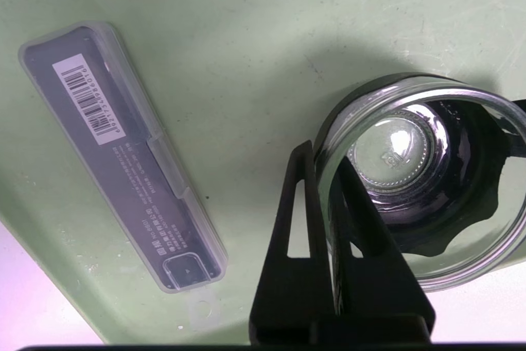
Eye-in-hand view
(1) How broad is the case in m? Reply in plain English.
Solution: I'd put it at 0.037 metres.
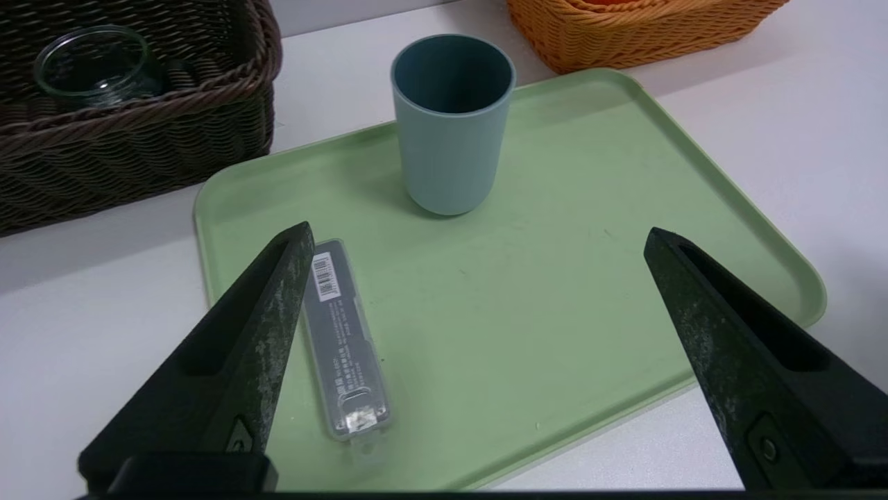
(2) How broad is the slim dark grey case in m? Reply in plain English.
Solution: I'd put it at 0.035 metres.
